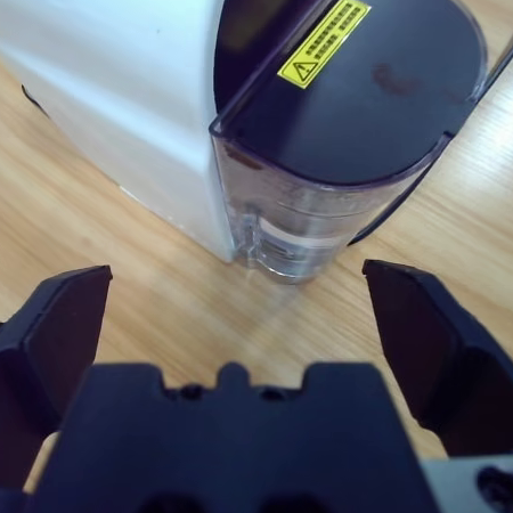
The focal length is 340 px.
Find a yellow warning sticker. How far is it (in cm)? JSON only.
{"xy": [317, 50], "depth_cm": 12.3}
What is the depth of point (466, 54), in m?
0.12
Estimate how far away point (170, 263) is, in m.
0.28
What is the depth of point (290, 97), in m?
0.12
